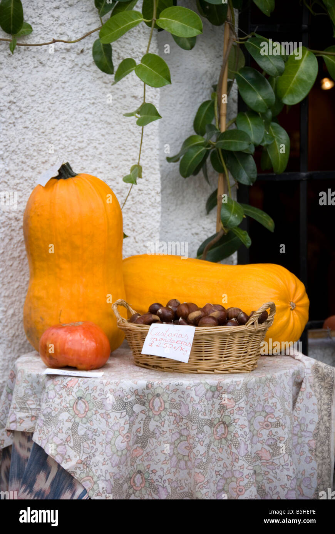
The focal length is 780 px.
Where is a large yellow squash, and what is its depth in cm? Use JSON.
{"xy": [72, 254], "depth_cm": 167.2}
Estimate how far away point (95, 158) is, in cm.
190.1
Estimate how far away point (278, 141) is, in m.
2.016
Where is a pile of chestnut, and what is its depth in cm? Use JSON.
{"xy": [193, 314], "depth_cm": 154.0}
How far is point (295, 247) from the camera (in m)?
2.202
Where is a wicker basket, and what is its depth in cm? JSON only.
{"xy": [205, 344], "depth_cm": 150.2}
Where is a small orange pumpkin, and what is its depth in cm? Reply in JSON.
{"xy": [74, 346], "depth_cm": 153.5}
